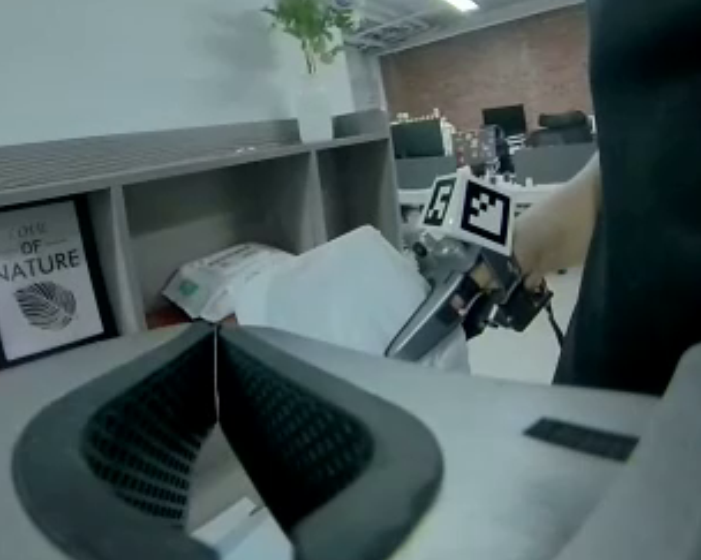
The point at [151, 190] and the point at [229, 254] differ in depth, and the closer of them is the point at [151, 190].
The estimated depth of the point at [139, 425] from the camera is 3.0 inches.
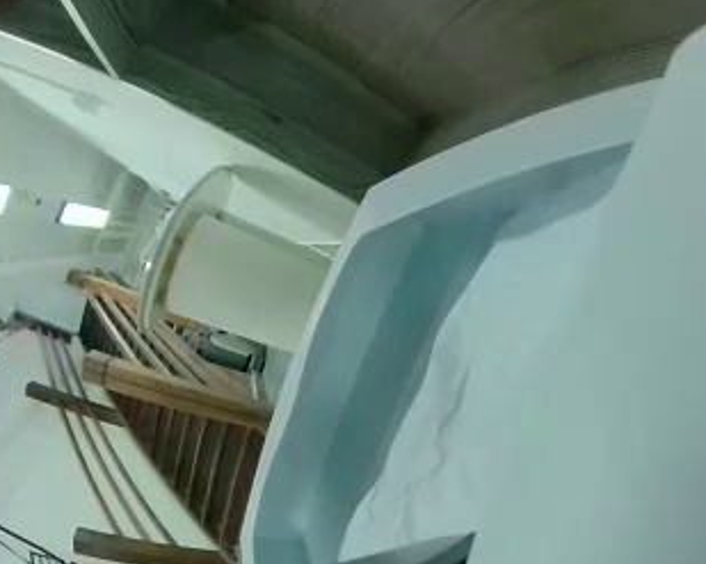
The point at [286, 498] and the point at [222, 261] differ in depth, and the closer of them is the point at [286, 498].
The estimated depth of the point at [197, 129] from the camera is 42.3 inches.
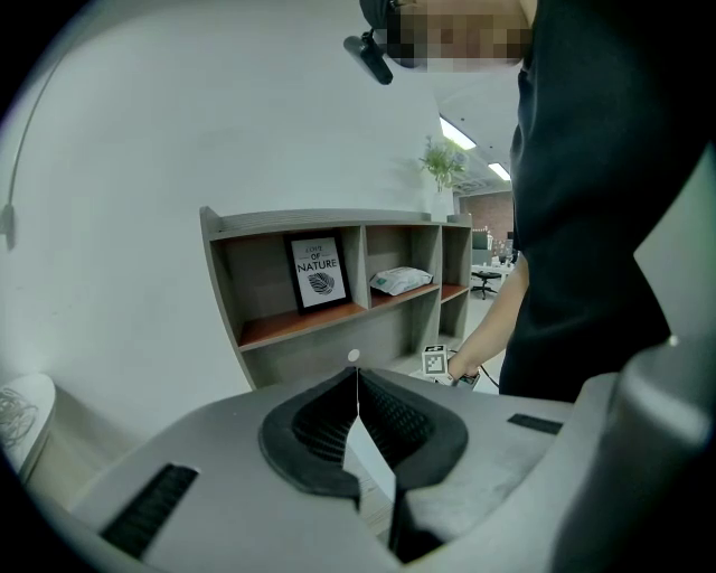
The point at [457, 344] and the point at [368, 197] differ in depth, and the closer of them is the point at [368, 197].
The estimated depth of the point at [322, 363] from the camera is 20.8 inches.
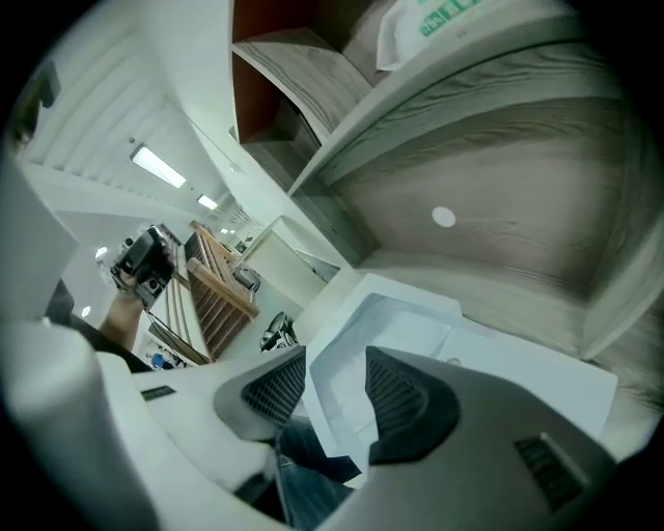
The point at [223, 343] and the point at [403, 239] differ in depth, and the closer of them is the point at [403, 239].
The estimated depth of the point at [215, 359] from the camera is 84.4 inches.
